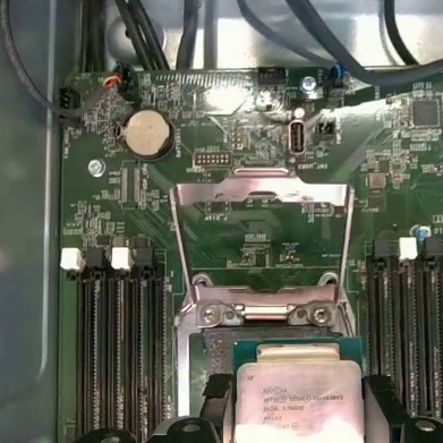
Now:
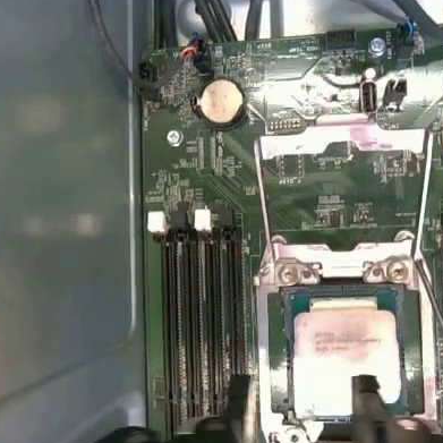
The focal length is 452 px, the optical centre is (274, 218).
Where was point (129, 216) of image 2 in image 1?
[43, 250]
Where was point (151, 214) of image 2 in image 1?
[65, 251]
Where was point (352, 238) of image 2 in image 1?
[278, 279]
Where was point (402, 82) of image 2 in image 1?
[331, 123]
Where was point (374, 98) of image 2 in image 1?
[302, 139]
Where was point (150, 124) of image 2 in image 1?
[70, 151]
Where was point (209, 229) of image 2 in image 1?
[127, 268]
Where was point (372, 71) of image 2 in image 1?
[301, 111]
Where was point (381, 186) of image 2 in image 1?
[308, 226]
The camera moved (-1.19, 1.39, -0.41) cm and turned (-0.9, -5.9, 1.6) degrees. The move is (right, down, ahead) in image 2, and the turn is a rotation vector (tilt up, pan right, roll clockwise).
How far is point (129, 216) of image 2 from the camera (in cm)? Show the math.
In image 1: (43, 250)
Lens distortion: small
Corrected for the turn = (43, 250) rotated by (0.9, 5.9, -1.6) degrees = (100, 247)
Disparity in y = 247 - 216 = 31 px
Pixels from centre = 247 - 218 = 29 px
Depth = (focal length × move down - pixels from centre × move ahead) / disparity = (452 × 1.39 - 29 × (-0.41)) / 31 = (628.28 - (-11.89)) / 31 = 640.17 / 31 = 20.7 cm
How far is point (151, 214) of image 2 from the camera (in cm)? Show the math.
In image 1: (65, 251)
Lens distortion: small
Corrected for the turn = (65, 251) rotated by (0.9, 5.9, -1.6) degrees = (120, 248)
Disparity in y = 248 - 214 = 34 px
Pixels from centre = 248 - 218 = 30 px
Depth = (focal length × move down - pixels from centre × move ahead) / disparity = (452 × 1.39 - 30 × (-0.41)) / 34 = (628.28 - (-12.3)) / 34 = 640.58 / 34 = 18.8 cm
